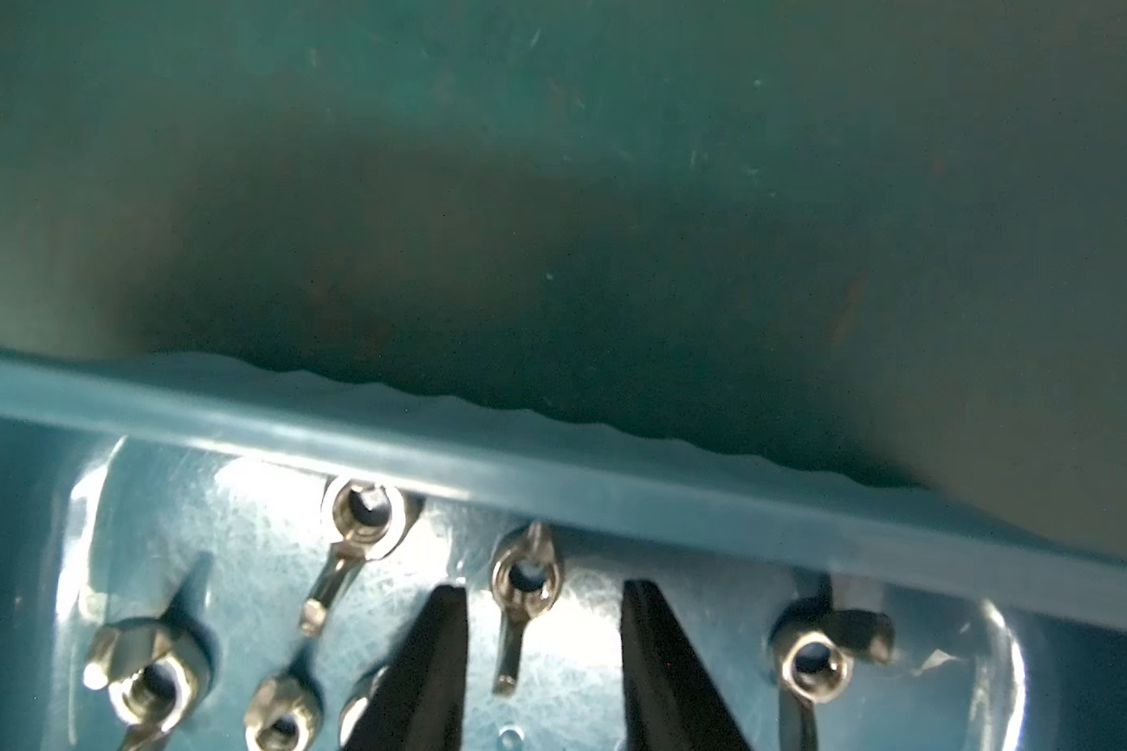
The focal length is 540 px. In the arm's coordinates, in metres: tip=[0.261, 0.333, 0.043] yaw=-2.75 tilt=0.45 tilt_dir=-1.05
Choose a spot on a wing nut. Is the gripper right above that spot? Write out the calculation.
Wing nut: pixel (522, 580)
Where the gripper would land: (536, 564)
Offset right in the image ≈ -0.003 m
Offset up in the image ≈ -0.004 m
Image right, in the arm's axes = (cos(yaw), sin(yaw)) = (cos(-2.75), sin(-2.75)) = (-0.924, -0.382)
Image up, in the arm's axes = (-sin(yaw), cos(yaw)) = (0.382, -0.924)
Move = offset right · image right + offset up · image up = -0.003 · (-0.924, -0.382) + (-0.004) · (0.382, -0.924) = (0.001, 0.005) m
New position = tip + move = (0.261, 0.333) + (0.001, 0.005) = (0.262, 0.338) m
Length of the move = √(0.001² + 0.005²) = 0.005 m
Lined up (within 0.02 m)? 0.005 < 0.02, so yes
